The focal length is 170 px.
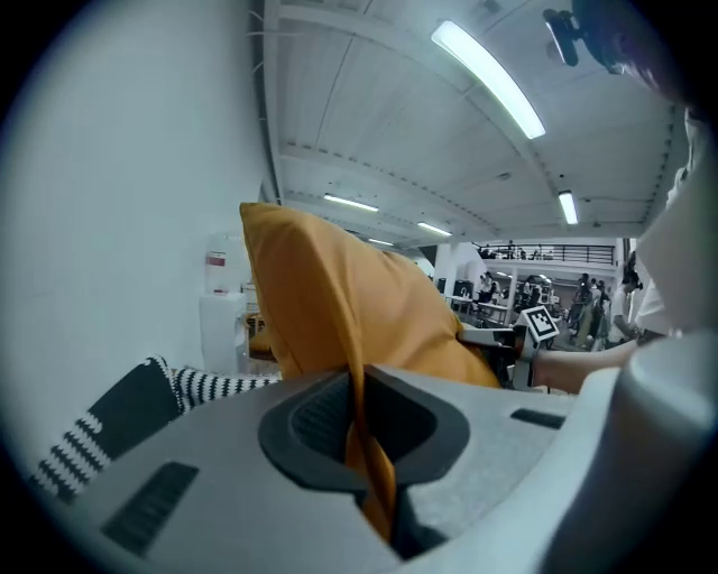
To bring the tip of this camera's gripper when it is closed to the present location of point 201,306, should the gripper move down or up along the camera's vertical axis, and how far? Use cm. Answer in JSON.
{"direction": "down", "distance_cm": 12.8}

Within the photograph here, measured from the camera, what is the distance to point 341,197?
3278 mm

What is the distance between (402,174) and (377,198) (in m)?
1.231

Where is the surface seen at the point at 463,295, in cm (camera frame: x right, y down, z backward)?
(349.0, 41.0, -499.6)

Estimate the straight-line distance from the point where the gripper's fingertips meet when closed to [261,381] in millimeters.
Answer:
912

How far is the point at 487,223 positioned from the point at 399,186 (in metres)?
3.001

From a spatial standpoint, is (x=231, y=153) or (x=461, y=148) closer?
(x=231, y=153)

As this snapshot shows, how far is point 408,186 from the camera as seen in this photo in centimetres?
287.3

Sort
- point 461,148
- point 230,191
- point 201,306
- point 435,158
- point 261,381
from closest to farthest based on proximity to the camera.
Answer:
point 261,381
point 201,306
point 230,191
point 461,148
point 435,158

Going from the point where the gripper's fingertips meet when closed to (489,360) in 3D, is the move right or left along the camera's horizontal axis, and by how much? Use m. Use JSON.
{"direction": "right", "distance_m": 0.235}

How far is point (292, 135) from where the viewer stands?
1.821m

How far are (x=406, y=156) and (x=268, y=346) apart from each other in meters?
2.923

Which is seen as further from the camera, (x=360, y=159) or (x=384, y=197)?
(x=384, y=197)

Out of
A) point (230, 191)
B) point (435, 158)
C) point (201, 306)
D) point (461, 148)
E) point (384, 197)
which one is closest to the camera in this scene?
point (201, 306)

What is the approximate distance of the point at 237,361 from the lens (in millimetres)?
1149

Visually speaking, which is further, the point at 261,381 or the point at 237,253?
the point at 237,253

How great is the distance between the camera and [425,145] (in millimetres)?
1787

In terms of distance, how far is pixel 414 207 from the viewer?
3.964m

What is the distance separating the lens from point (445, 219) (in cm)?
423.6

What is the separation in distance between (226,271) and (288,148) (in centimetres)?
214.3

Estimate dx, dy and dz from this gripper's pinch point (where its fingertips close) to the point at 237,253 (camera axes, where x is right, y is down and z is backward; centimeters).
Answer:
(-98.0, -28.9, -109.3)

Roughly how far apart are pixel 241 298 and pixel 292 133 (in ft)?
7.387

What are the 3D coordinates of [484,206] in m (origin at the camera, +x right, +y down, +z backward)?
(2.809, -1.687, -3.049)

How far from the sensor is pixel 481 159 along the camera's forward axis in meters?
1.729

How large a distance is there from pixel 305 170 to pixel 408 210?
271.7cm

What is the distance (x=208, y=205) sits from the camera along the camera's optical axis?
944 millimetres

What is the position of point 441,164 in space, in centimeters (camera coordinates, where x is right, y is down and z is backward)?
(128.1, -180.5, -210.7)
